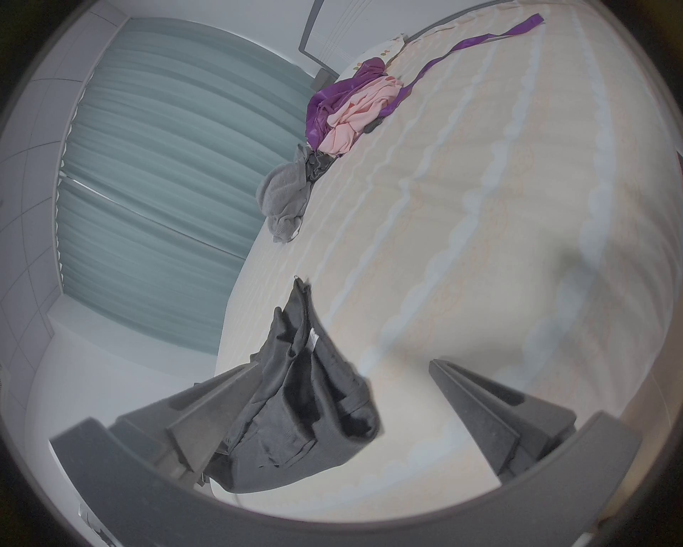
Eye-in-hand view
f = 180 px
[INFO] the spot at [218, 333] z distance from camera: 78.9 in
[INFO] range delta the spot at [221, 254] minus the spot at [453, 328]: 57.4 in
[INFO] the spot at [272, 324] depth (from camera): 11.2 in
